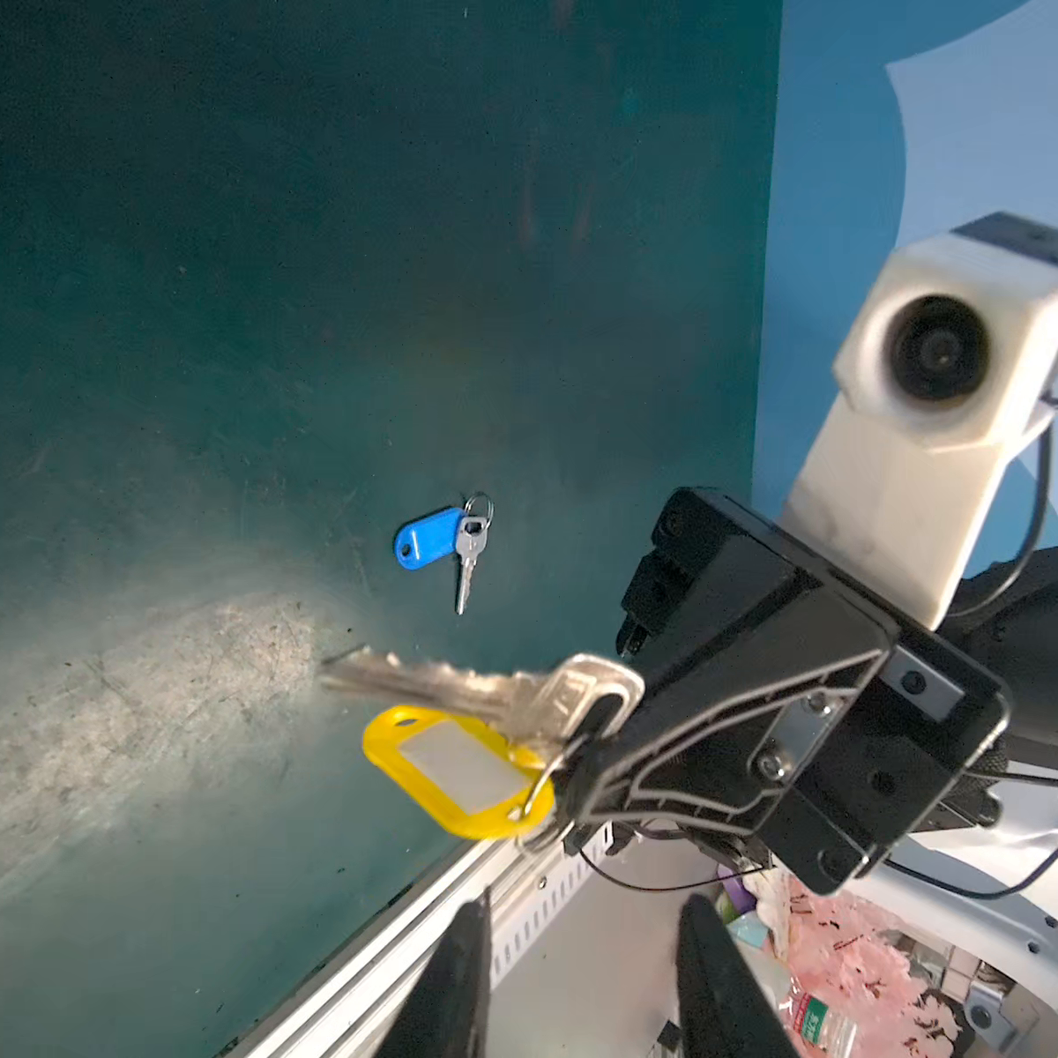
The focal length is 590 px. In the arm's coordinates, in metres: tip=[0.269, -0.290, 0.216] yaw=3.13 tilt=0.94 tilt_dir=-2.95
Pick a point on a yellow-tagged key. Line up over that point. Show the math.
Yellow-tagged key: pixel (473, 681)
Spot straight below the gripper: (113, 639)
Gap right in the picture ≈ 0.006 m
Gap up in the picture ≈ 0.031 m, ignoring height (the point only appears below the landing spot because of the viewpoint)
Picture right, in the arm's axes = (cos(yaw), sin(yaw)) = (cos(3.13), sin(3.13)) = (-1.000, 0.012)
Picture up, in the arm's axes = (-sin(yaw), cos(yaw)) = (-0.012, -1.000)
Move = gap right × picture right + gap up × picture up = 0.006 × (-1.000, 0.012) + 0.031 × (-0.012, -1.000) = (-0.006, -0.031) m
Target = tip + move = (0.269, -0.290) + (-0.006, -0.031) = (0.263, -0.321) m
Length of the move = √((-0.006)² + (-0.031)²) = 0.032 m
Lined up before the move (within 0.02 m)? 0.032 ≥ 0.02, so no
